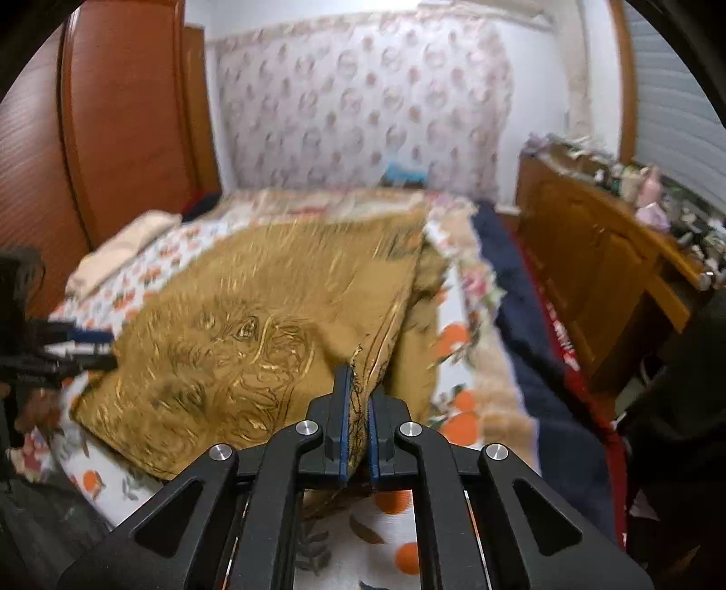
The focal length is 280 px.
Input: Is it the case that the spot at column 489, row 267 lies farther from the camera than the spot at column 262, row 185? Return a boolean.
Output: False
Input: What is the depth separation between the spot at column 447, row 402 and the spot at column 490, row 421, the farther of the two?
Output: 22.6 cm.
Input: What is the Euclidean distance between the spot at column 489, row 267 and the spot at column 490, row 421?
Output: 52.7 cm.
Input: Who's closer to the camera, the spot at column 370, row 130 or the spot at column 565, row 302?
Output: The spot at column 565, row 302.
